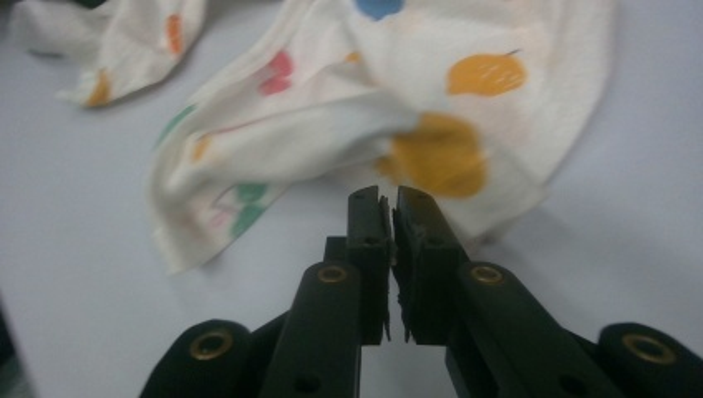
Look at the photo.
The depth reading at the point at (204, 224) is 155 millimetres.
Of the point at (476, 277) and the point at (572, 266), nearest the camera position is the point at (476, 277).
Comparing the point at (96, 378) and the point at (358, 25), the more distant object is the point at (358, 25).
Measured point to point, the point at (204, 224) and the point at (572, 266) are 145 millimetres apart.
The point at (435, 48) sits 176 millimetres from the camera.
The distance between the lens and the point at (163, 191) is 152 millimetres.
